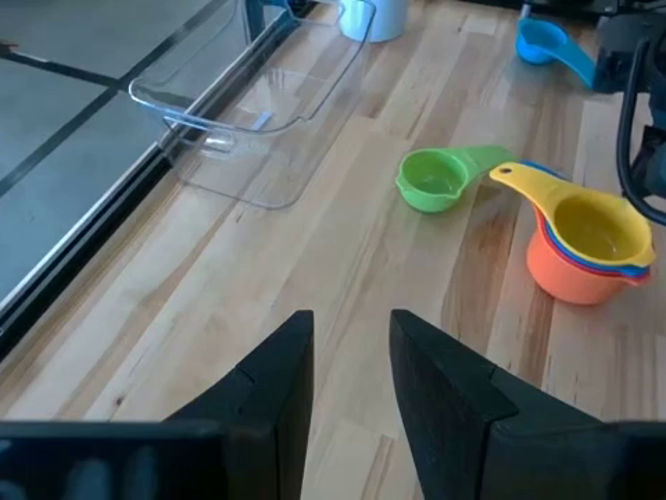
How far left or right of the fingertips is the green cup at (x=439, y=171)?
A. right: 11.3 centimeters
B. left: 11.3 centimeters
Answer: A
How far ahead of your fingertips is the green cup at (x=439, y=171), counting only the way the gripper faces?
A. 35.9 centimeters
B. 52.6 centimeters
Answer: A
